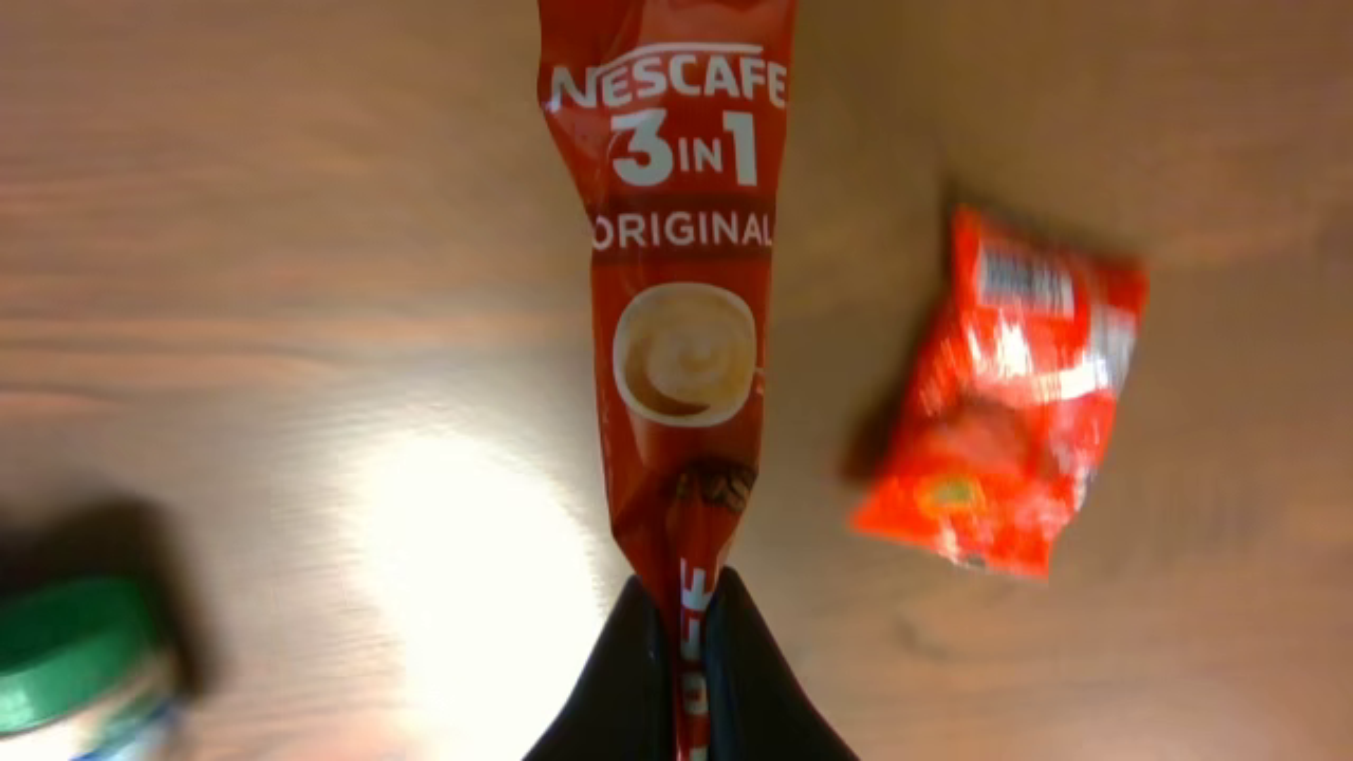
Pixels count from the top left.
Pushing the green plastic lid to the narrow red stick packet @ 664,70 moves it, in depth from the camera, closer
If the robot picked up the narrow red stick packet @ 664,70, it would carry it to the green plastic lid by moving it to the left in the frame.
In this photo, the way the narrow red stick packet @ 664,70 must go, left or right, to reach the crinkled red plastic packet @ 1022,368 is right.
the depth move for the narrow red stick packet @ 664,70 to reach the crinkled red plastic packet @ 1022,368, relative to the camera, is farther
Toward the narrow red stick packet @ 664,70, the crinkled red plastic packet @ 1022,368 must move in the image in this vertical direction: up.
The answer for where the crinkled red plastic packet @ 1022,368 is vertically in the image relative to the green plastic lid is up.
